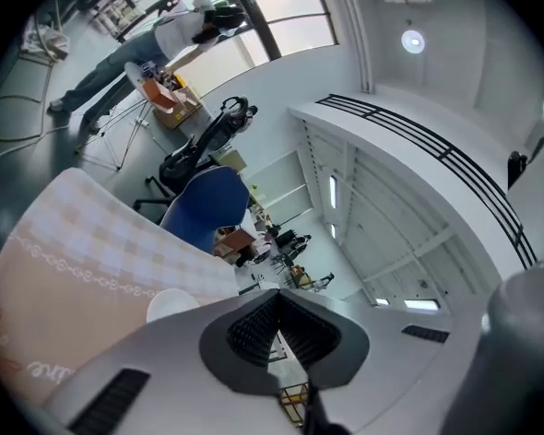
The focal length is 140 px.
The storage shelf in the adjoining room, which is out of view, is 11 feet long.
Distance from the spot at (169, 305) to the point at (294, 112)?
3.72 m.

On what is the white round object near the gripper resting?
The patterned tablecloth

Estimate the distance between the camera and the spot at (169, 305).
0.23 m.

Does the point at (291, 119) fall at a range of less than 7 m from the camera? Write 1 for yes and 0 for no.
1

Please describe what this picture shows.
The picture is a tilted wide-angle view of a large white indoor workspace, with a gripper at the bottom, a table covered by a checked cloth, chairs, boxes, a person and an upper level with a black railing.

For the log: distance between the point at (339, 194) and the point at (266, 118)?
2.68 m.

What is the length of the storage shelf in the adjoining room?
The storage shelf in the adjoining room is 11 feet long.

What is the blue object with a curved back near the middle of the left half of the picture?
A chair

